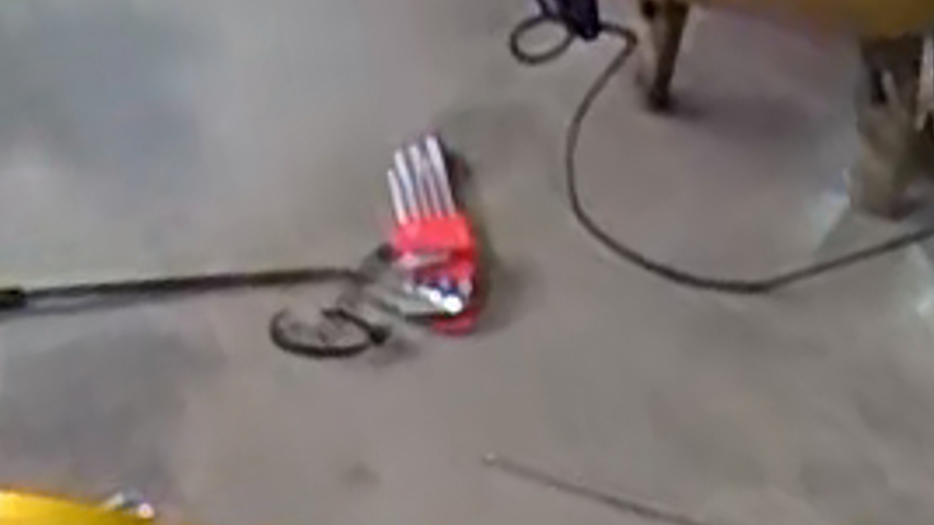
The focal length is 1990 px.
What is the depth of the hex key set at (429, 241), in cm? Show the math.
Edges: (426, 134), (442, 327)
Physical size ~ 12.6 cm
Size in the image = sqrt((442 - 426)**2 + (327 - 134)**2) = 194 px
Distance from the camera = focal length * physical size / size in the image = 1990 * 12.6 / 194 = 129.2 cm
